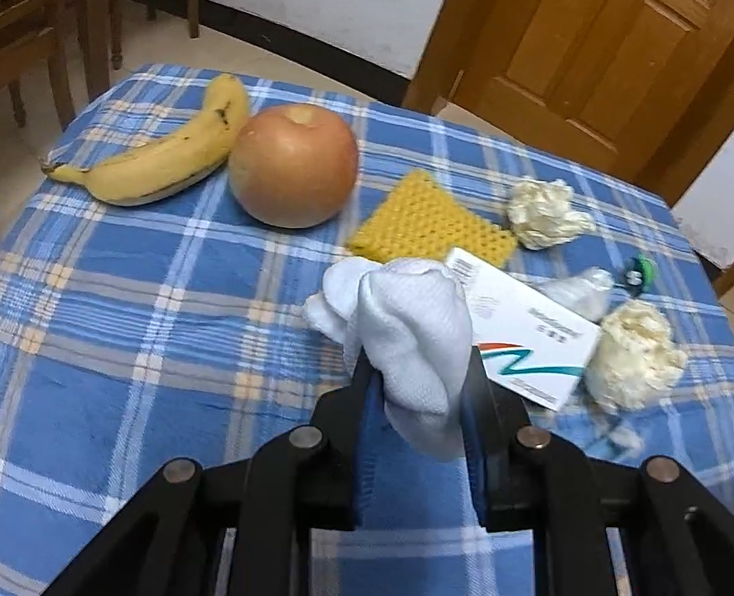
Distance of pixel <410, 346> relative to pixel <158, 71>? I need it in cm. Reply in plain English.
The straight-line distance between pixel <158, 71> and pixel <410, 346> is 33.8 centimeters.

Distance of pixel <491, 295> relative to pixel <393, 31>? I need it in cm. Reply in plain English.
The straight-line distance between pixel <393, 31> and pixel <491, 295> is 130.5 centimeters.

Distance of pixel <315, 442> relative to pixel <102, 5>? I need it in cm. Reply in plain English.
The straight-line distance between pixel <102, 5> and pixel <315, 442> is 129.3 centimeters.

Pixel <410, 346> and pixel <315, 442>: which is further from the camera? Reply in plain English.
As for pixel <410, 346> and pixel <315, 442>, the farther away is pixel <410, 346>.

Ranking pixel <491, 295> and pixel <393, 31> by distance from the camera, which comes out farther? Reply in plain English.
Measured from the camera, the farther of pixel <491, 295> and pixel <393, 31> is pixel <393, 31>.

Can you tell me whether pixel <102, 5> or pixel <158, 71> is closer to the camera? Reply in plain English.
Looking at pixel <102, 5> and pixel <158, 71>, what sits nearer the lens is pixel <158, 71>.

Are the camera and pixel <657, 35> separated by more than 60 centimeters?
yes

